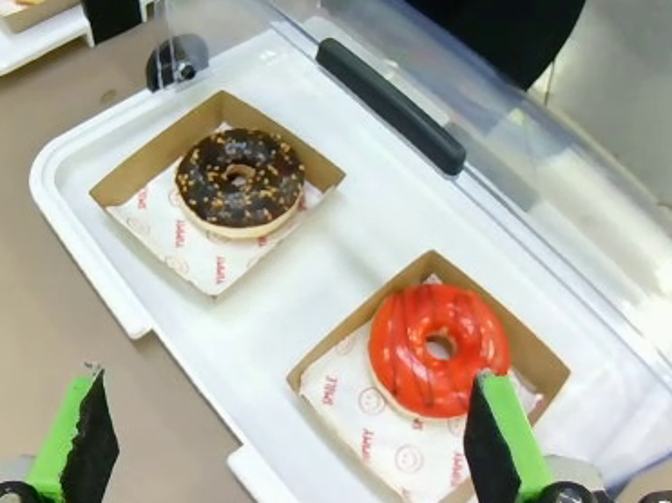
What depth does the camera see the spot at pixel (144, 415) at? 0.405 m
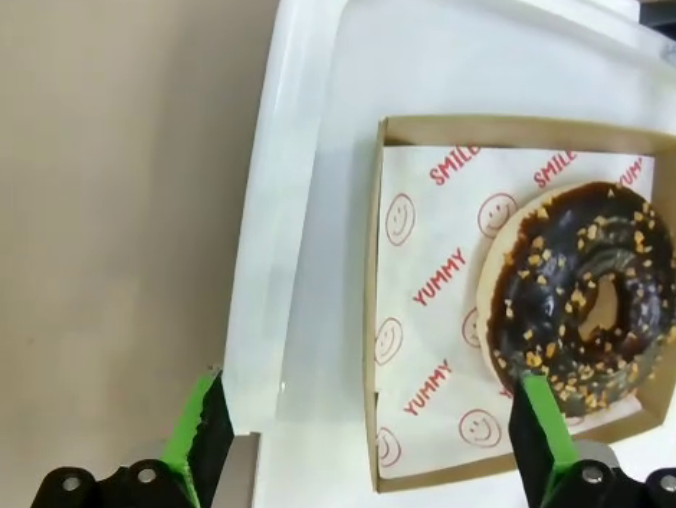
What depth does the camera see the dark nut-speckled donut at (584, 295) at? 0.166 m
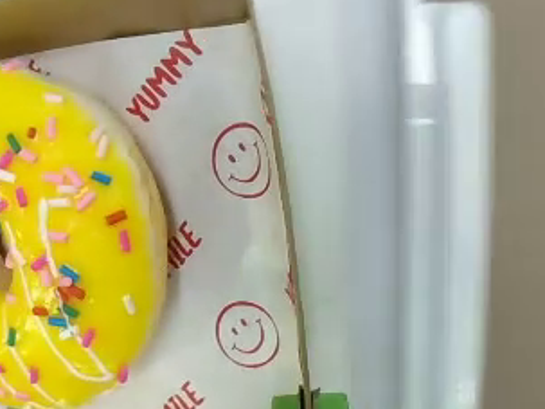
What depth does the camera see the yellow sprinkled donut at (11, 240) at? 0.156 m
